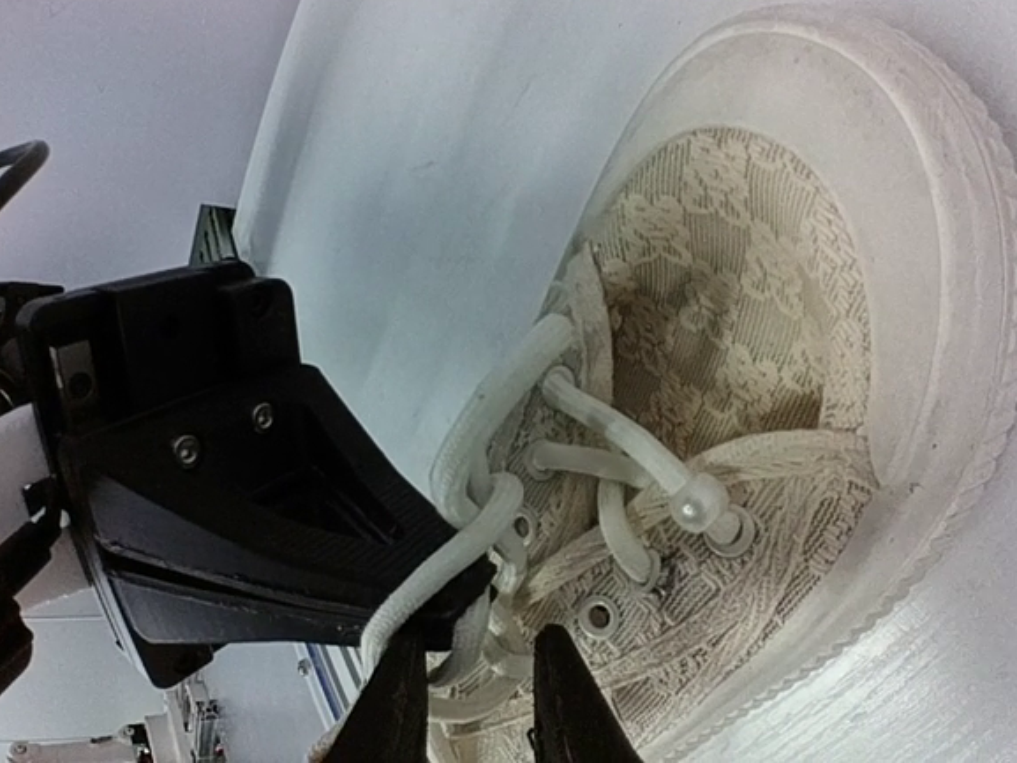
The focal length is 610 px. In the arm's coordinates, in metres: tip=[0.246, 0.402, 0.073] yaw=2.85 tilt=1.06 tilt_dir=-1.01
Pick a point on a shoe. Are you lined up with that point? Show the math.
Shoe: pixel (751, 497)
Going straight down, the gripper lands at: (580, 620)
Gap right in the image ≈ 0.031 m
Gap up in the image ≈ 0.025 m
Image right, in the arm's axes = (cos(yaw), sin(yaw)) = (cos(2.85), sin(2.85)) = (-0.958, 0.287)
Image up, in the arm's axes = (-sin(yaw), cos(yaw)) = (-0.287, -0.958)
Move = gap right * image right + gap up * image up = 0.031 * (-0.958, 0.287) + 0.025 * (-0.287, -0.958) = (-0.037, -0.015) m
New position = tip + move = (0.246, 0.402) + (-0.037, -0.015) = (0.209, 0.387) m
Length of the move = sqrt((-0.037)^2 + (-0.015)^2) = 0.040 m
Lined up (within 0.02 m)? 0.040 >= 0.02, so no
